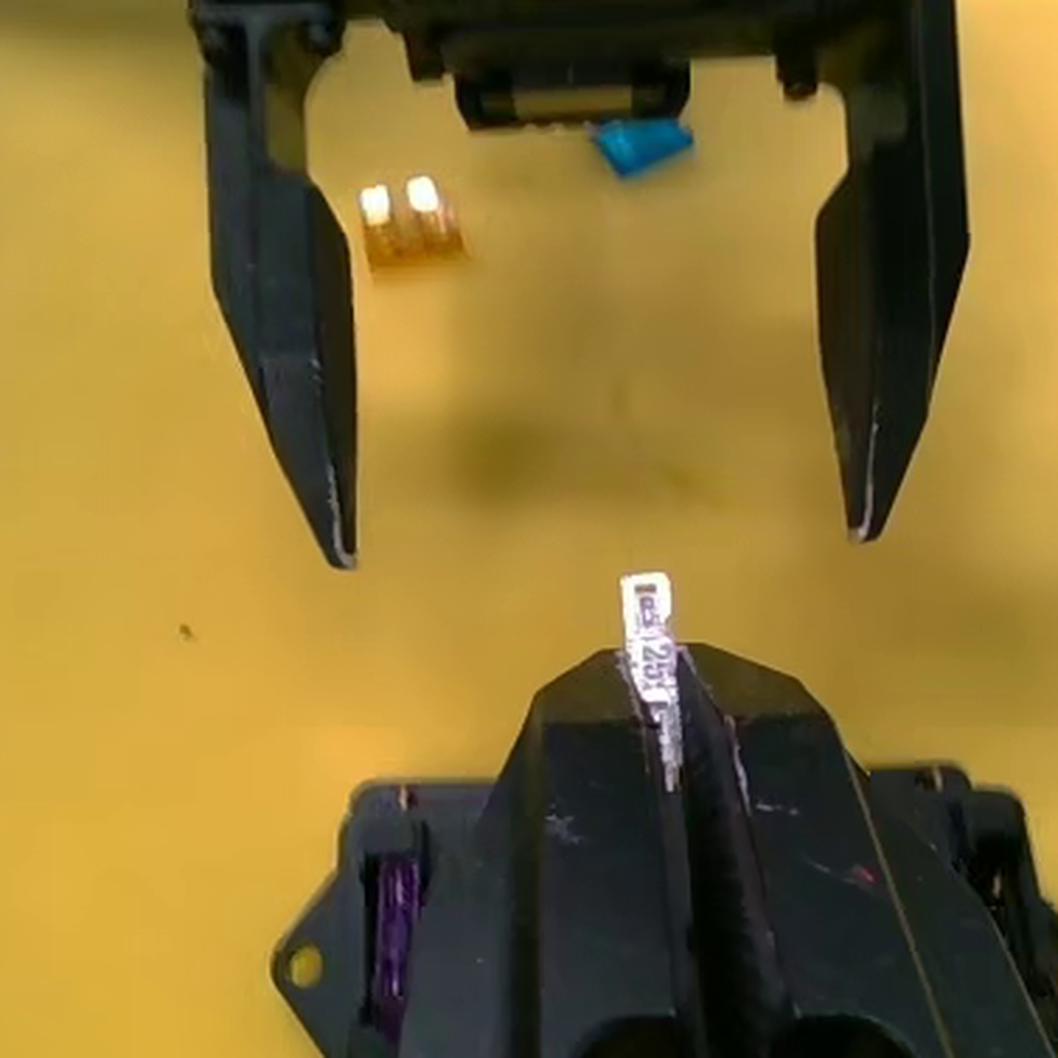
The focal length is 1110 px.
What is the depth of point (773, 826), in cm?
6.8
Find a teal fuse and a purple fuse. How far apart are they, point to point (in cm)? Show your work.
Teal fuse: pixel (632, 144), depth ≈ 22.2 cm
Purple fuse: pixel (397, 871), depth ≈ 14.5 cm
Difference across the image ≈ 13.3 cm
Depth difference = 22.2 − 14.5 = 7.7 cm
Straight-line distance = √(difference across the image² + depth difference²) = √(13.3² + 7.7²) = 15.4 cm
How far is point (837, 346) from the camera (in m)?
0.16
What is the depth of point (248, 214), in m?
0.14
